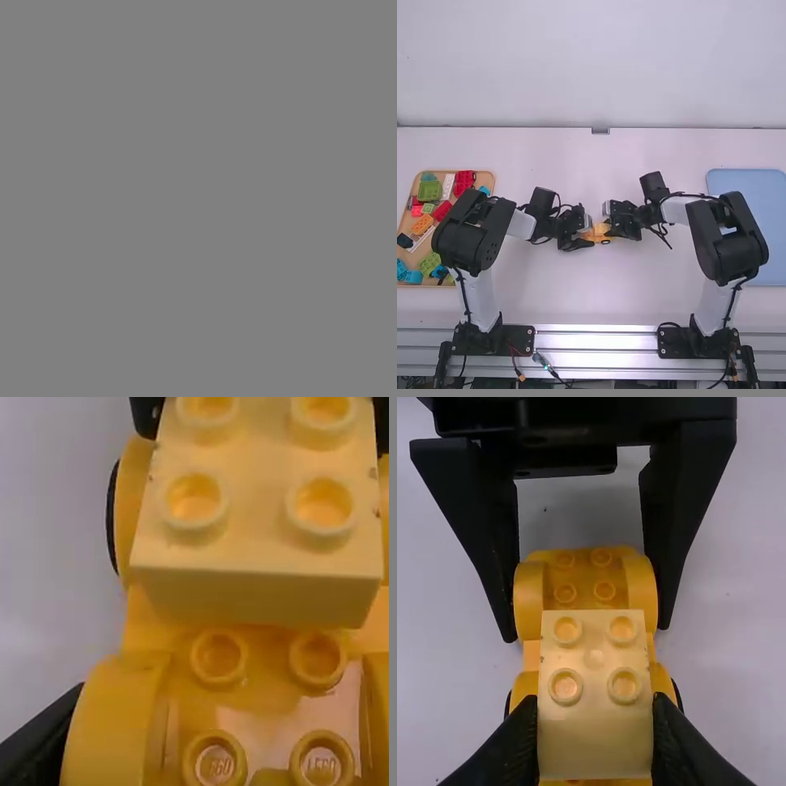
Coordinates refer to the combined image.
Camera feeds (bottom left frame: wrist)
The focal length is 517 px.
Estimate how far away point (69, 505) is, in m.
0.12
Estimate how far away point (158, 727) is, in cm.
7.5
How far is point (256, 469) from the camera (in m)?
0.07
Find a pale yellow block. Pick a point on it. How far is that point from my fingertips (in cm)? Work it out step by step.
Where the fingertips would meet: at (268, 708), depth ≈ 9.5 cm
Pale yellow block: at (263, 491), depth ≈ 7.0 cm
Ahead = object depth - fingertip depth = 7.0 - 9.5 = -2.5 cm
Right of the fingertips ≈ -0.1 cm
Down from the fingertips ≈ -3.9 cm
Distance = sqrt(ahead^2 + right^2 + down^2) = sqrt((-2.5)^2 + (-0.1)^2 + (-3.9)^2) = 4.6 cm
